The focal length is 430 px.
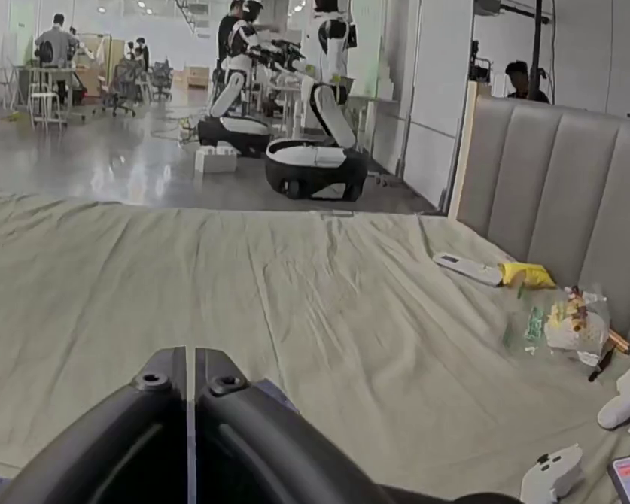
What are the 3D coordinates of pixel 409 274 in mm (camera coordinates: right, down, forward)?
(183, 46, 831)

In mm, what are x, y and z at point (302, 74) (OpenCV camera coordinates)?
(-44, -1155, 2666)

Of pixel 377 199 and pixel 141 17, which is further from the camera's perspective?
pixel 141 17

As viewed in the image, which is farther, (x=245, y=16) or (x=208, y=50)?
(x=208, y=50)

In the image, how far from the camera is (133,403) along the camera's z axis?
0.267 ft

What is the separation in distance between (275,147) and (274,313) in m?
2.625

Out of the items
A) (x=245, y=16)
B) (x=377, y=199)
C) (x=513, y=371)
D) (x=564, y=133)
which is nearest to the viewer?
(x=513, y=371)

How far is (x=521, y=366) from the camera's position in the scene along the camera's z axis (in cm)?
57.9

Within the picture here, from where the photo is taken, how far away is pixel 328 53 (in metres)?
2.631

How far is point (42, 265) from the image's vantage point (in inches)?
23.94

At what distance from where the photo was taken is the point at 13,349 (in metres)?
0.415

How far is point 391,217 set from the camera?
3.791 ft

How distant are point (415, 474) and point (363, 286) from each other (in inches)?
15.74

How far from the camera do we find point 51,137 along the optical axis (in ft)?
13.041

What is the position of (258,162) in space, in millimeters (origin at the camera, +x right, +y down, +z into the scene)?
(-505, -811, 3825)

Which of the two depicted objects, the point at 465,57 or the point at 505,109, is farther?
the point at 465,57

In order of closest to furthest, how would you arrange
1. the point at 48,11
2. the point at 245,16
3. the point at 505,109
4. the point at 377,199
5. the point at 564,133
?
1. the point at 564,133
2. the point at 505,109
3. the point at 377,199
4. the point at 245,16
5. the point at 48,11

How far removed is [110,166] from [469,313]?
332.9 cm

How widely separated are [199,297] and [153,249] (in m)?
0.190

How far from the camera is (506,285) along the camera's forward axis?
2.660 feet

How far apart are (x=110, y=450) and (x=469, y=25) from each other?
2929 millimetres

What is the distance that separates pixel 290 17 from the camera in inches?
256.69

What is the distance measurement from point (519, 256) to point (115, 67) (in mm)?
6670
